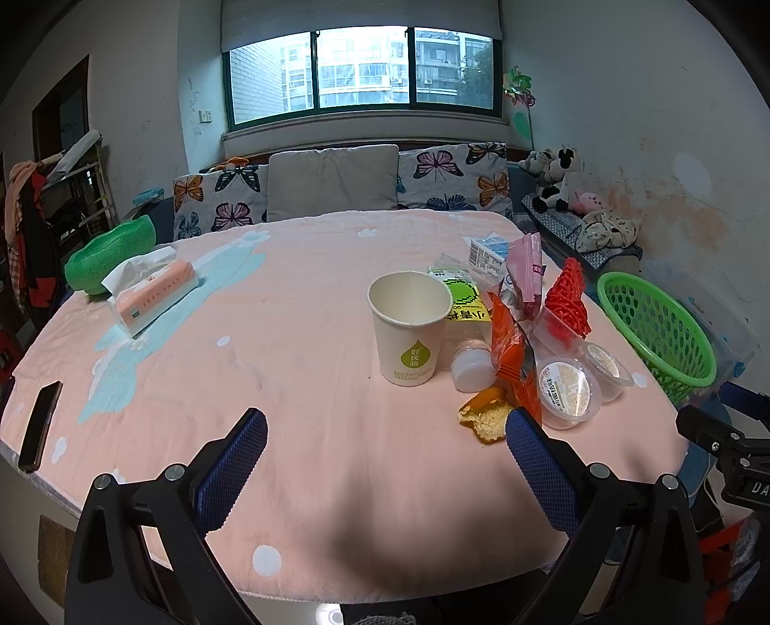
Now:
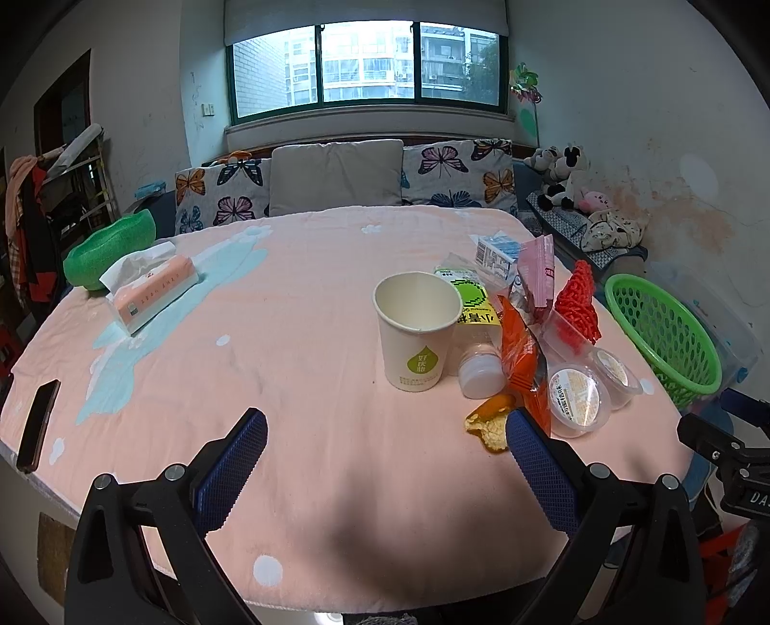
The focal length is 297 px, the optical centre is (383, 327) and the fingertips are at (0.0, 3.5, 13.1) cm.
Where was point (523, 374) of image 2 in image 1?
[511, 364]
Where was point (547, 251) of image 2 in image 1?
[535, 248]
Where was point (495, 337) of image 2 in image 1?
[487, 333]
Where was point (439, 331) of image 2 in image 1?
[429, 325]
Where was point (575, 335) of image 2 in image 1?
[565, 330]
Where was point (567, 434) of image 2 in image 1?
[559, 425]
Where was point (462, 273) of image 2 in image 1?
[454, 273]
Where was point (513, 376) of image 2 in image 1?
[502, 366]
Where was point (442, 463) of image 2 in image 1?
[436, 454]
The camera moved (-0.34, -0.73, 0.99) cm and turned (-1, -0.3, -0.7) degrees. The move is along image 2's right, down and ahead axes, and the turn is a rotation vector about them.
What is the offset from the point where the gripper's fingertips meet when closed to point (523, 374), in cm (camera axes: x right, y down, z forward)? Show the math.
Match in image 1: (511, 364)
Lens distortion: too large to triangulate
Depth ≈ 16.1 cm
Right of the camera ≈ 8.3 cm
Down from the camera ≈ 2.8 cm
Offset = (right, down, depth) − fingertips = (8.3, 2.8, 16.1) − (0.0, 3.5, 13.1) = (8.3, -0.7, 3.0) cm
Would closing now pinch that exact spot? no
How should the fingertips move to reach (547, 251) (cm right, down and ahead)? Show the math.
Match in image 1: (535, 248)
Lens distortion: too large to triangulate
Depth ≈ 21.2 cm
Right of the camera ≈ 13.5 cm
Down from the camera ≈ -6.3 cm
Offset = (right, down, depth) − fingertips = (13.5, -6.3, 21.2) − (0.0, 3.5, 13.1) = (13.5, -9.8, 8.1) cm
Would closing now pinch that exact spot? no
